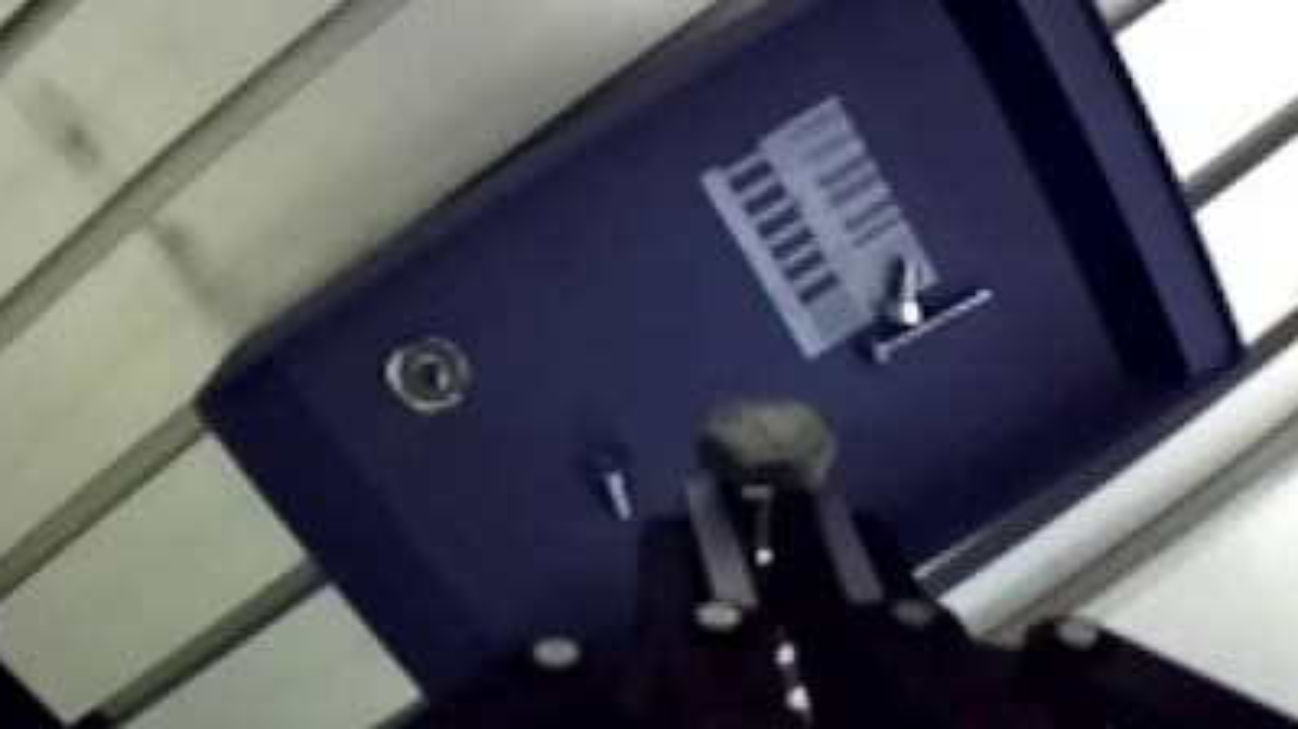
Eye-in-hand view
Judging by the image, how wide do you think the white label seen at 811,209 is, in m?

0.037 m

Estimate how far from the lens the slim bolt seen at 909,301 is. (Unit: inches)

10.8 in

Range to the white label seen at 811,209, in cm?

27.2 cm

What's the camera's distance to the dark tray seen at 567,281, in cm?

27.9 cm

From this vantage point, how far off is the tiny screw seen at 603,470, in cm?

29.3 cm

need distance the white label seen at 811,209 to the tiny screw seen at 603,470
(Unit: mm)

77 mm

